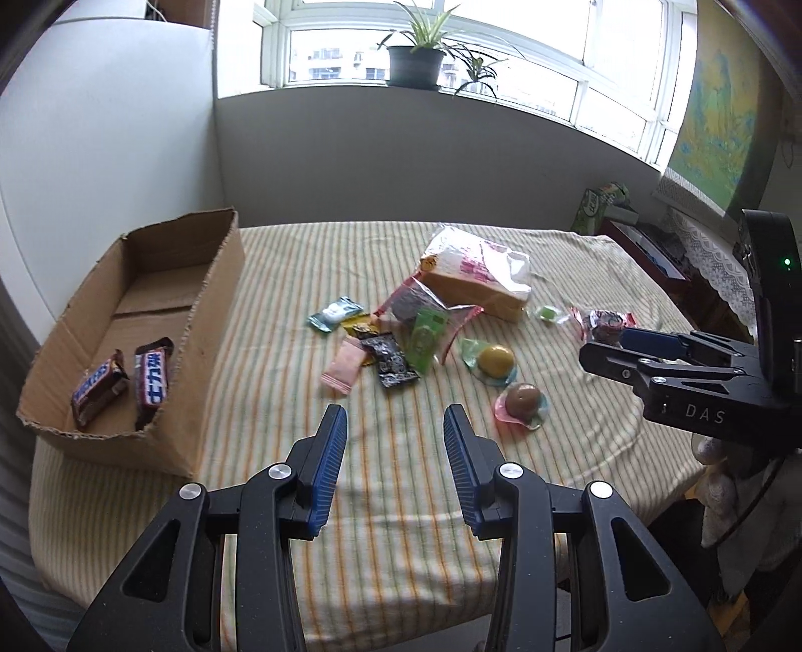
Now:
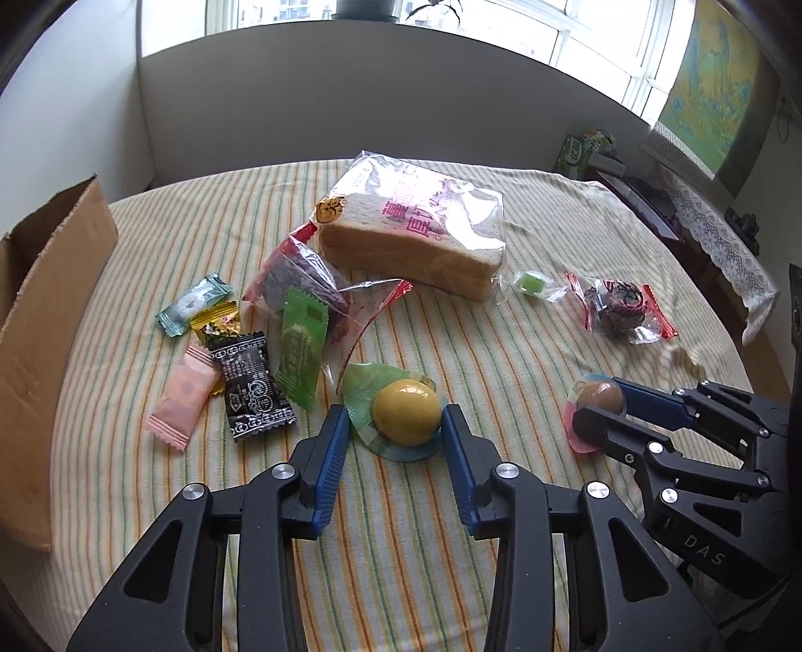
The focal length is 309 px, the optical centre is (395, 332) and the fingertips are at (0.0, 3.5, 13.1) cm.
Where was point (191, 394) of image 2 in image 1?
[352, 362]
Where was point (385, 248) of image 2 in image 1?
[462, 288]
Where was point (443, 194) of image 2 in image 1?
[493, 255]
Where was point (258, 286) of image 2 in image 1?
[391, 305]
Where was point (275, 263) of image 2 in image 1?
[404, 292]
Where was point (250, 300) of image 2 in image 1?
[378, 314]
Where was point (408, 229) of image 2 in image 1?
[474, 278]
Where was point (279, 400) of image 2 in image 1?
[408, 368]
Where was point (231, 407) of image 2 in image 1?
[381, 369]
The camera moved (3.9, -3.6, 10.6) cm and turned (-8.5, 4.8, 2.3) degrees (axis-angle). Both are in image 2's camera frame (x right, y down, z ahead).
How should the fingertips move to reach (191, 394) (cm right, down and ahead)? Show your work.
Match in image 1: (352, 362)
Lens distortion: too large to triangulate
Estimated depth ≈ 11.1 cm
Right of the camera ≈ -8.9 cm
Down from the camera ≈ 2.7 cm
Offset = (right, down, depth) - fingertips = (-8.9, 2.7, 11.1) - (0.0, 3.5, 13.1) = (-8.9, -0.8, -2.0) cm
Between the fingers? no
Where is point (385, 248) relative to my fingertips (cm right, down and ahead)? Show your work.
Match in image 1: (462, 288)
Lens distortion: small
Without the rotation = (462, 288) rotated by (8.5, -4.8, -2.3) degrees = (434, 239)
Disparity in x = 434 - 385 = 49 px
Pixels from centre = 434 - 395 = 39 px
Depth = (focal length · move right - pixels from centre · move ahead) / disparity = (309 · 3.9 - 39 · 10.6) / 49 = (1205.1 - 413.4) / 49 = 791.7 / 49 = 16.2 cm
Right of the camera ≈ -0.5 cm
Down from the camera ≈ -4.6 cm
Offset = (right, down, depth) - fingertips = (-0.5, -4.6, 16.2) - (0.0, 3.5, 13.1) = (-0.5, -8.1, 3.1) cm
Between the fingers? no
